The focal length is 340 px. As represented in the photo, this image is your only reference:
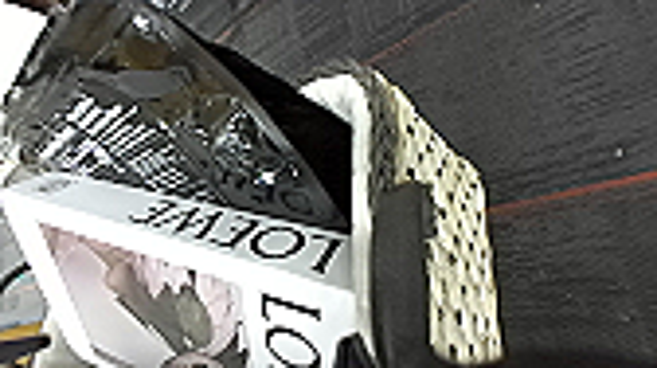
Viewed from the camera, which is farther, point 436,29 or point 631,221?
point 436,29

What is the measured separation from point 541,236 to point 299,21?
0.642 m

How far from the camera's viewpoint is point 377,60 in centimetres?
64.3

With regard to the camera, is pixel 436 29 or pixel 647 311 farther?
pixel 436 29

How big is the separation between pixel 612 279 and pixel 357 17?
1.941ft

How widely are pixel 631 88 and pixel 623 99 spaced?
16mm

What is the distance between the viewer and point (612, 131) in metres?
0.429

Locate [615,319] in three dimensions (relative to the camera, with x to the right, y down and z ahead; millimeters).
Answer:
(368, 163, 418)

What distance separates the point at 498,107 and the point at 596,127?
0.402 ft

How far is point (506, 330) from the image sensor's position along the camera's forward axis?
0.489 m

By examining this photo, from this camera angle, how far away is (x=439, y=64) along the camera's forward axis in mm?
569

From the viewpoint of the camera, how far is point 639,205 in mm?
410

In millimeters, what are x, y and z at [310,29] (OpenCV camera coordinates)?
(-18, -346, 747)

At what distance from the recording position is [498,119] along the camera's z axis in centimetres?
51.0

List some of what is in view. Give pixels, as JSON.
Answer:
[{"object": "shiny dark bag", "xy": [146, 107]}, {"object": "white printed box", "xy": [185, 264]}]

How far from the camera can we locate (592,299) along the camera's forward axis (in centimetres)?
43.3

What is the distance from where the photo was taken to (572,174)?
0.452 meters

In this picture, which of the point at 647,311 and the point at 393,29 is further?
the point at 393,29
